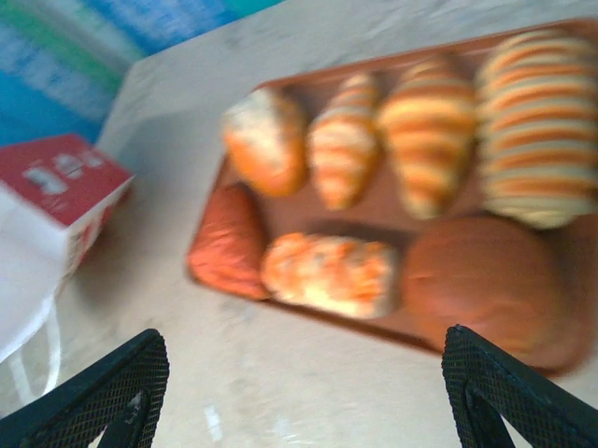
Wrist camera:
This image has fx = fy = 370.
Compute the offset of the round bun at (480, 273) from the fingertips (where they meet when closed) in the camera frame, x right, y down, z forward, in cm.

(10.4, -0.3, 11.7)

